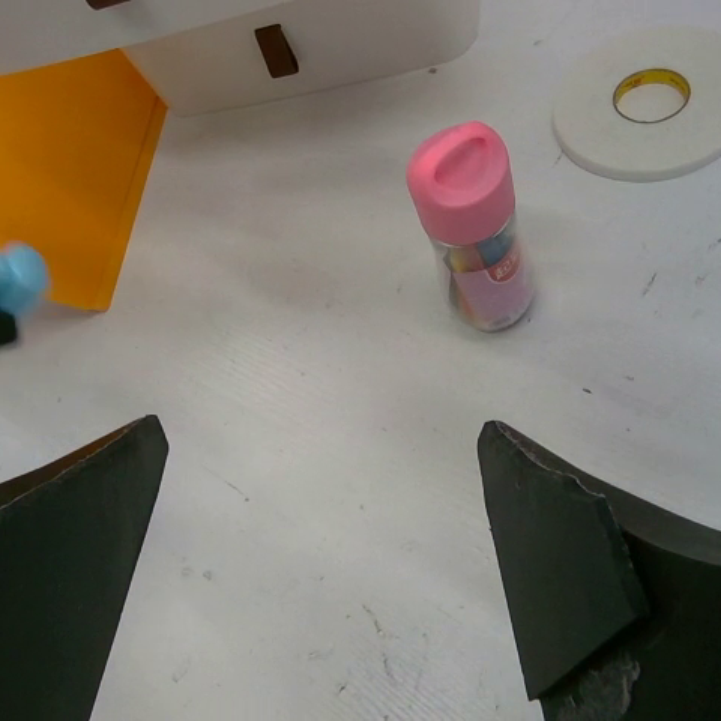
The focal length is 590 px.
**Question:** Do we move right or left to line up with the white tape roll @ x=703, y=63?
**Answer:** Right.

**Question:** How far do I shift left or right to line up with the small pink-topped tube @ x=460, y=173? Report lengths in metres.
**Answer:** 0.051 metres to the right.

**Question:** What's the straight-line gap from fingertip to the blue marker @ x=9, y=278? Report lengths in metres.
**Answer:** 0.142 metres.

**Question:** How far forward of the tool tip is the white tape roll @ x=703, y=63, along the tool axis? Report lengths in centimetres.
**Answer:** 27.6 centimetres.

